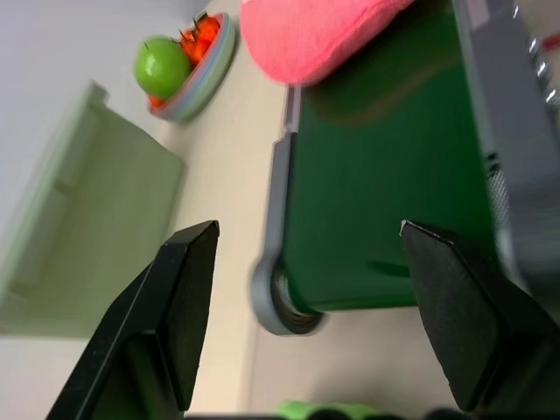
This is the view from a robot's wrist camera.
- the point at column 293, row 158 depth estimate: 17 cm
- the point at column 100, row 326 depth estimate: 6 cm
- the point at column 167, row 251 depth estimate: 7 cm
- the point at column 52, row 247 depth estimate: 29 cm
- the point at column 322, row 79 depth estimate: 19 cm
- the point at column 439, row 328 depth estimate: 8 cm
